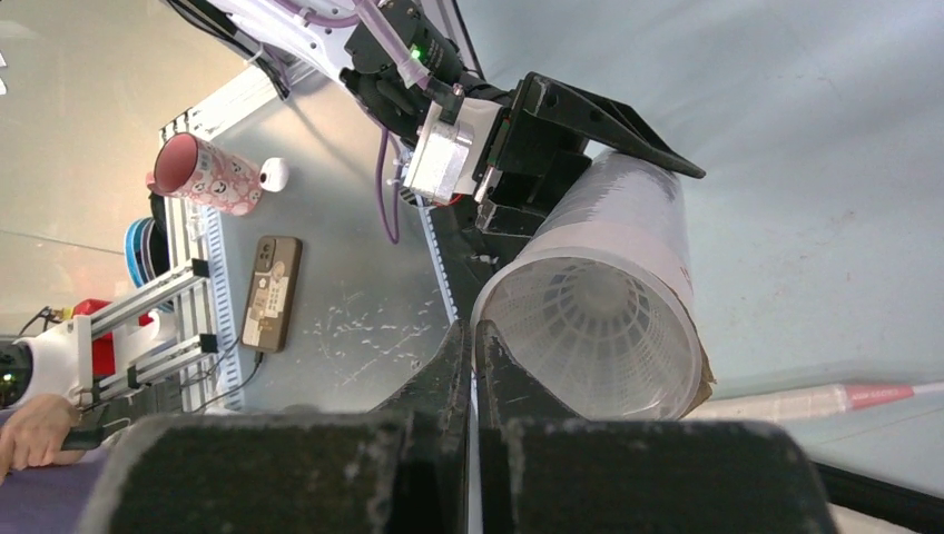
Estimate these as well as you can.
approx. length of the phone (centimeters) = 16.0
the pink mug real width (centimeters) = 8.3
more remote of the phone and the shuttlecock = phone
